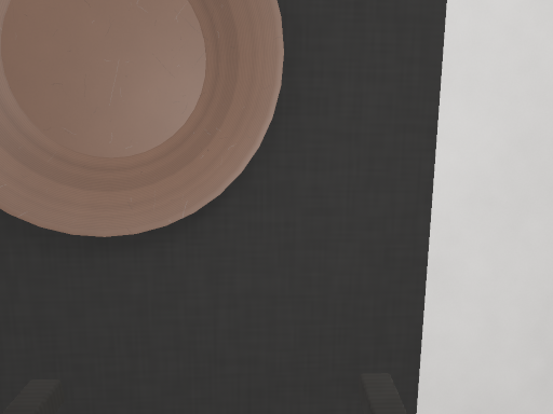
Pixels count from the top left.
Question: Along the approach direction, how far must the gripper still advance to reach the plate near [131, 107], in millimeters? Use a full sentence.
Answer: The gripper's remaining advance to be level with the plate near [131, 107] is 108 mm.

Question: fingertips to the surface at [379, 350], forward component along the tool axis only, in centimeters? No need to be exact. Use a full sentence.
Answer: The along-axis distance from the fingertips to the surface at [379, 350] works out to 10 cm.

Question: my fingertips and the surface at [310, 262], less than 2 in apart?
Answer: no

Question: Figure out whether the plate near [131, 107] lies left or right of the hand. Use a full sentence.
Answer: From the hand's current position, the plate near [131, 107] is to the left.

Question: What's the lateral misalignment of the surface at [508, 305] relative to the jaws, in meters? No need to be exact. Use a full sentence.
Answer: Taken left-right from the claw, the surface at [508, 305] is located 0.16 m to the right.

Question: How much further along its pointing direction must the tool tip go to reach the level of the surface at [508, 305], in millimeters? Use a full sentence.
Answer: Ignoring sideways offset, the surface at [508, 305] is ahead of the fingertips along the gripper's pointing direction by 111 mm.

